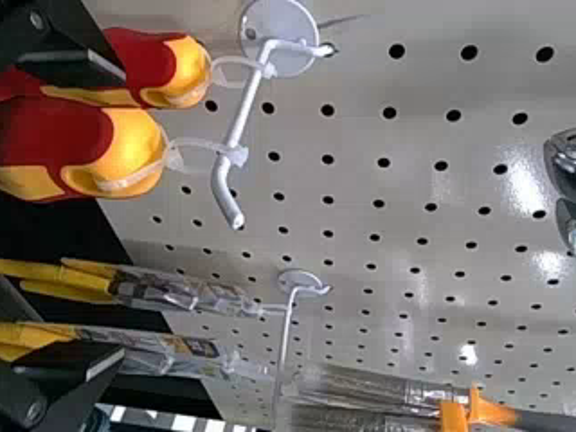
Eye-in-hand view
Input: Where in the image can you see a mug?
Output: This photo doesn't show any mug.
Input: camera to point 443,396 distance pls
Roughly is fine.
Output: Roughly 203 millimeters from the viewpoint.
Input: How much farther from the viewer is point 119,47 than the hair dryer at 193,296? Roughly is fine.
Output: The camera can't see the hair dryer from here.
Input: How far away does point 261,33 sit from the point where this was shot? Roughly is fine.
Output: 163 millimeters or so.
